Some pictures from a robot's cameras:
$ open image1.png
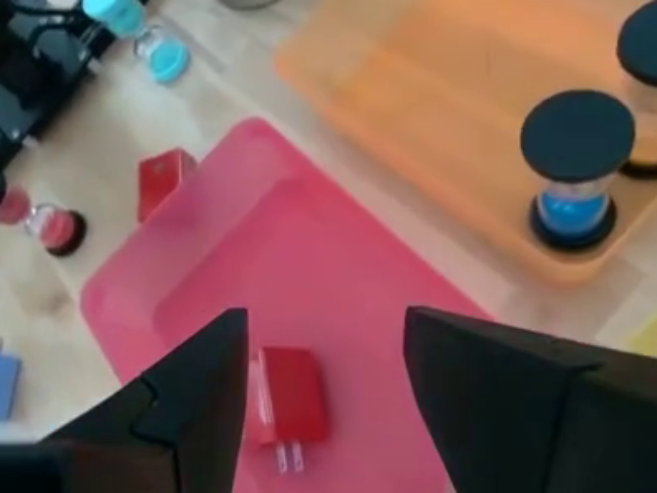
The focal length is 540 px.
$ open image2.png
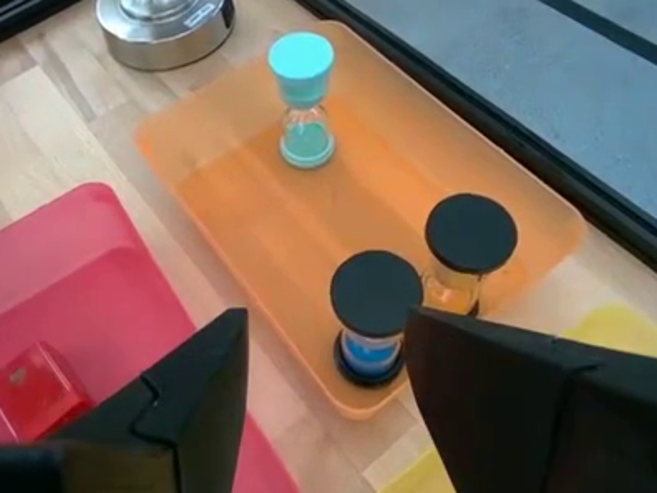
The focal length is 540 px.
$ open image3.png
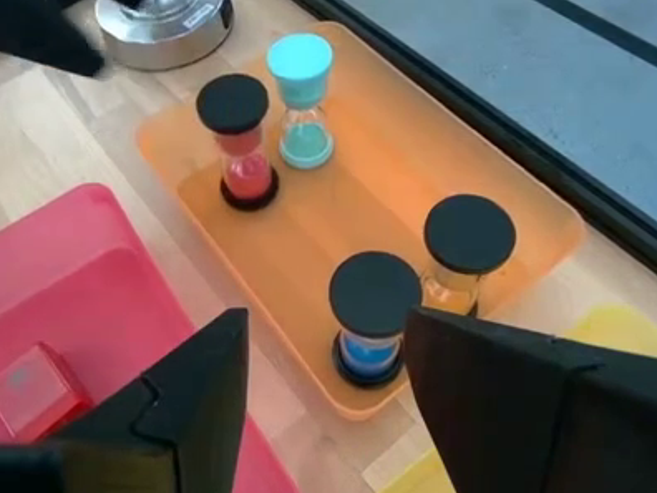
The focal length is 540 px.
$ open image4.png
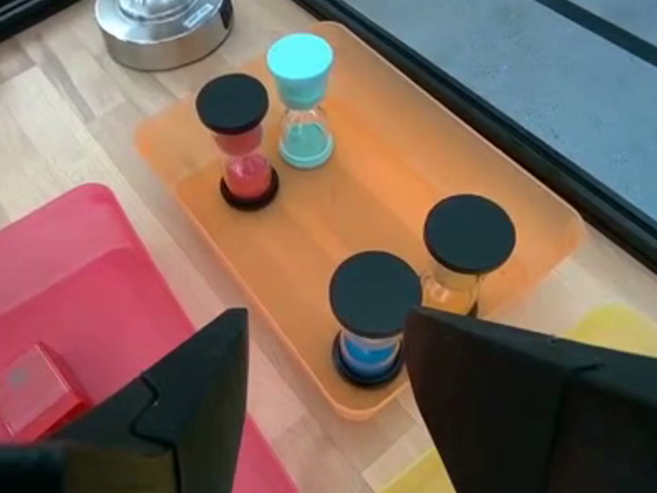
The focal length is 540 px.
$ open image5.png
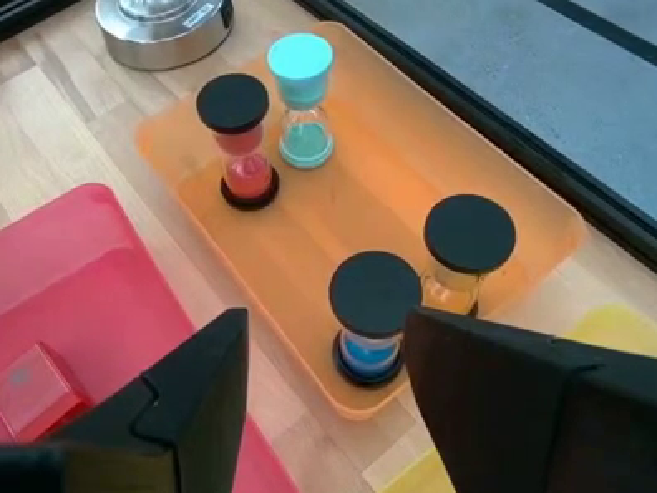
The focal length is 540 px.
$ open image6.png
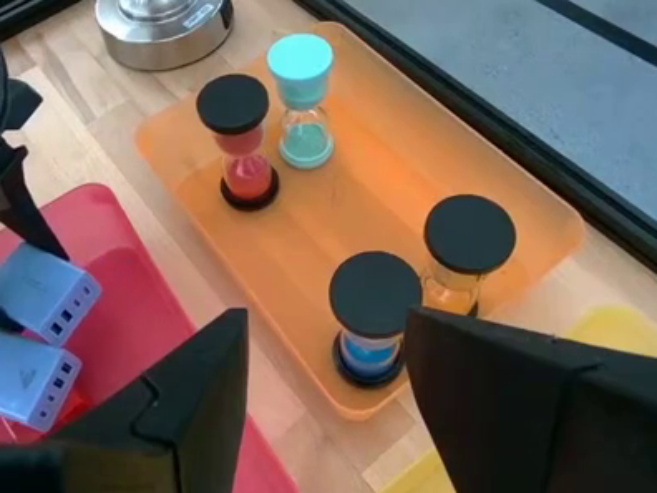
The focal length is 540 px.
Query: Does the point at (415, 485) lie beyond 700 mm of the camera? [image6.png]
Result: no
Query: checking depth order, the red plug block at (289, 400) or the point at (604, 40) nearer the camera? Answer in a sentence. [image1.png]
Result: The red plug block at (289, 400) sits closer.
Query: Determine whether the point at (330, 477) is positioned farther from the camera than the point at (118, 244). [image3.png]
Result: no
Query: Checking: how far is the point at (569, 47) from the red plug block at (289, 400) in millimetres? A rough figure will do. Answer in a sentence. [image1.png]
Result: I'd say 301 mm.
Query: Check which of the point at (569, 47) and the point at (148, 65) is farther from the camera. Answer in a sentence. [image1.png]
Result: The point at (148, 65) is more distant.
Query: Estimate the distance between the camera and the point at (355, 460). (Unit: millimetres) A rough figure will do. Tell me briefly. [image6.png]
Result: Looks like 330 mm.
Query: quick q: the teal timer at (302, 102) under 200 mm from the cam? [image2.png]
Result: no
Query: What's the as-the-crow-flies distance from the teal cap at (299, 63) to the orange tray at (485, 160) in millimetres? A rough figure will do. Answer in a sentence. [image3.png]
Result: It comes to 168 mm.
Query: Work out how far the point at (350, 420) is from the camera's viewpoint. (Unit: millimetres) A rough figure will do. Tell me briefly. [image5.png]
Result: 340 mm or so.
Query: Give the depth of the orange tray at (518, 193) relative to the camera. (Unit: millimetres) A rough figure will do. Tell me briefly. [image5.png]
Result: Maybe 417 mm.
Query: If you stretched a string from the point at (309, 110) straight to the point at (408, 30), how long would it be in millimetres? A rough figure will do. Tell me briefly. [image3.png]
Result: Estimated: 1455 mm.
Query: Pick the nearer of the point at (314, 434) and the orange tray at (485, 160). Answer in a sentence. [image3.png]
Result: The point at (314, 434) is closer to the camera.
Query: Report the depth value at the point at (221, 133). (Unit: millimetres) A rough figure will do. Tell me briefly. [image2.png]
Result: Depth: 448 mm.
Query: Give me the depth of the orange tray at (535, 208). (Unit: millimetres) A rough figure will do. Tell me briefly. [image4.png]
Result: Around 402 mm.
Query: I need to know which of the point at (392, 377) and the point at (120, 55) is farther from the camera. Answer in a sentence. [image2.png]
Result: The point at (120, 55), it's more distant.
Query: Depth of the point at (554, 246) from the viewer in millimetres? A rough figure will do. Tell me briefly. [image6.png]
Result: 396 mm or so.
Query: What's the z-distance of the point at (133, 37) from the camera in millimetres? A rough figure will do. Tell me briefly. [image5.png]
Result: 471 mm, roughly.
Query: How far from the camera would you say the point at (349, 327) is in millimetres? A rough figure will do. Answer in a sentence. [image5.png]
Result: It's about 264 mm away.
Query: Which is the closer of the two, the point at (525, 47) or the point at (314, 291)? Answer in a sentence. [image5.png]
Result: The point at (314, 291) is nearer the lens.
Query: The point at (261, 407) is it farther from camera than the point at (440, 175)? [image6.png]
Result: no
